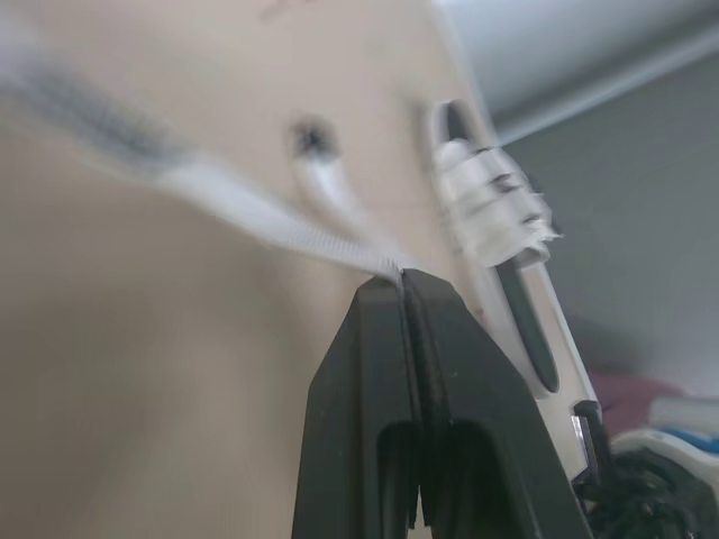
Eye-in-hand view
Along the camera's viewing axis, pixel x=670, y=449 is 226mm out.
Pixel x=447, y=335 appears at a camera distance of 68mm.
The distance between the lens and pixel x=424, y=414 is 61mm.
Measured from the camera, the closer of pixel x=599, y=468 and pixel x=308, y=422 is pixel x=308, y=422.
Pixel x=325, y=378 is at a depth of 67mm.
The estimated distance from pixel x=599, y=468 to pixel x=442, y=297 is 209mm.
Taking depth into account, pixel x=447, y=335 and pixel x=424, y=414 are 13mm apart.
